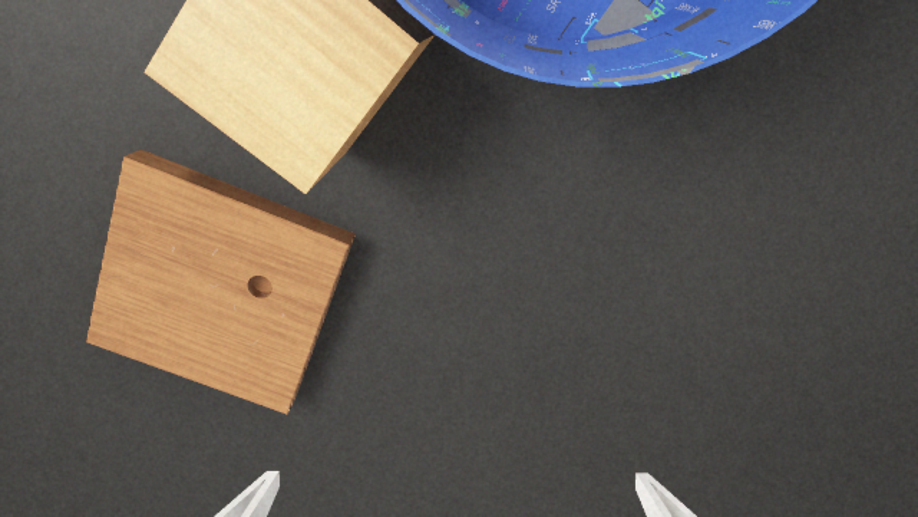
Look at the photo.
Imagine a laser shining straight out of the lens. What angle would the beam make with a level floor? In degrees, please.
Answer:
68°
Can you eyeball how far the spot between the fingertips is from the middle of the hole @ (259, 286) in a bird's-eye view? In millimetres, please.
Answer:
83 millimetres
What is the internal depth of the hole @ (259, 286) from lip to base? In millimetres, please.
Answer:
5 millimetres
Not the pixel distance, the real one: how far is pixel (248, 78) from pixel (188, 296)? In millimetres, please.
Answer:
110 millimetres
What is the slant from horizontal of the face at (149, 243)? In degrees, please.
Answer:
0°
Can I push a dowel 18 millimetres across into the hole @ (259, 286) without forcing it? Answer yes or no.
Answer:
no
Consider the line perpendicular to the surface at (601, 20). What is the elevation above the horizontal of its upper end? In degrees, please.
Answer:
90°
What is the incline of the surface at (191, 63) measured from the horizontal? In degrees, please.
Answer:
0°
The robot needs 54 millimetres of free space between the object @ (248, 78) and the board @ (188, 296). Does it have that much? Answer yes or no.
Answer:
no
